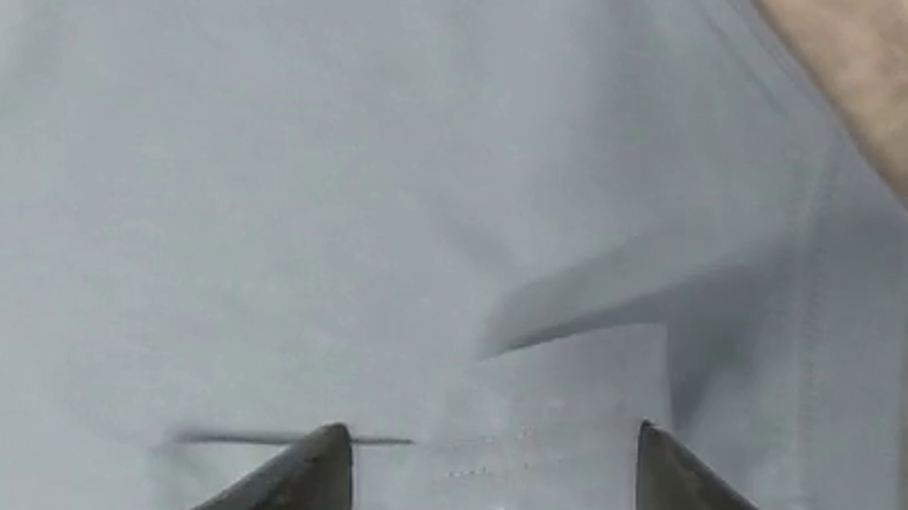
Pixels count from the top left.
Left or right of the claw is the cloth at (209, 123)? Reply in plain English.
With respect to the fingers, the cloth at (209, 123) is located on the left.
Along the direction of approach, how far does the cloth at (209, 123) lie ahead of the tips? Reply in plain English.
The cloth at (209, 123) lies ahead of the gripper tips, along the gripper axis, by 0.117 m.
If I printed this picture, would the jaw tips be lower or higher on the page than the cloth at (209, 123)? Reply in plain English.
In the picture, the jaw tips appear lower than the cloth at (209, 123).
